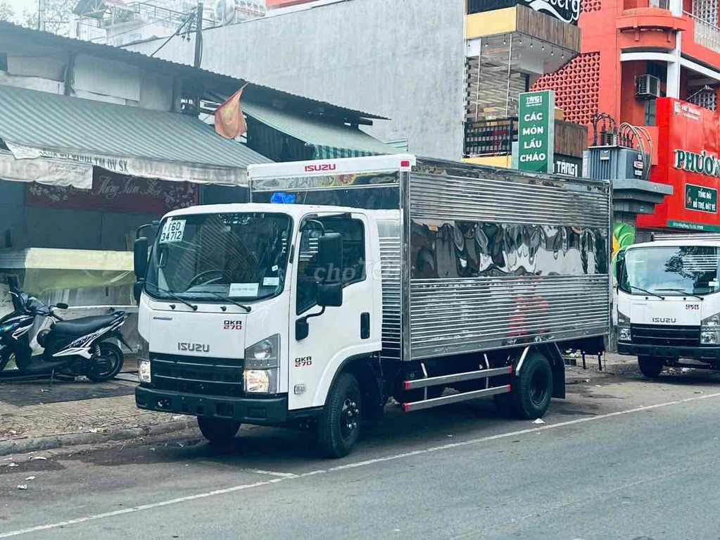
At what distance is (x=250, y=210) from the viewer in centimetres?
864

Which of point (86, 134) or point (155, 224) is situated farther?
point (86, 134)

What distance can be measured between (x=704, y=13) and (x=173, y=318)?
97.0ft

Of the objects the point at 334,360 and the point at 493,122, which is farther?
the point at 493,122

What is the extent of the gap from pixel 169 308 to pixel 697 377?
1246 centimetres

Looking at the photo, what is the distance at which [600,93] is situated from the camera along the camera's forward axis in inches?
1067

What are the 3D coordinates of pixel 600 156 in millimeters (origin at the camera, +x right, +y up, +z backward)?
(6060, 2852, -23373)

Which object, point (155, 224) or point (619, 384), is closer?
point (155, 224)

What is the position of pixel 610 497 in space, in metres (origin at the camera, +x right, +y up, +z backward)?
(2.04, -1.85, -7.56)

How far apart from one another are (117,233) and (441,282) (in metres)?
7.55

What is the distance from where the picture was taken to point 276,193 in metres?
10.4

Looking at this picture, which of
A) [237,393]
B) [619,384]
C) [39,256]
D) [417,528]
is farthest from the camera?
[619,384]

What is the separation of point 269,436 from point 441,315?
242cm

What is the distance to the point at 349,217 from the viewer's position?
9.04 m

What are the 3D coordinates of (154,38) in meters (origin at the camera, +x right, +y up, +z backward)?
(-6.92, 7.79, -31.25)

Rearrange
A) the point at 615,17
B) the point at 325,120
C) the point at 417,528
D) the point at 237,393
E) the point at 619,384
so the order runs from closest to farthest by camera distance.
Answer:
the point at 417,528 < the point at 237,393 < the point at 619,384 < the point at 325,120 < the point at 615,17

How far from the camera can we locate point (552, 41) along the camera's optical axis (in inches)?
913

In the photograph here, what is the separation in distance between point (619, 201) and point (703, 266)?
244 inches

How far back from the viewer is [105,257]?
555 inches

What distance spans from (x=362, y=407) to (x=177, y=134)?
7.77 meters

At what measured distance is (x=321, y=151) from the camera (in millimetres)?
17125

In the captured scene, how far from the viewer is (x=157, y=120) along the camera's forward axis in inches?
636

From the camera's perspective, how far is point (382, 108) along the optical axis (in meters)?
25.2
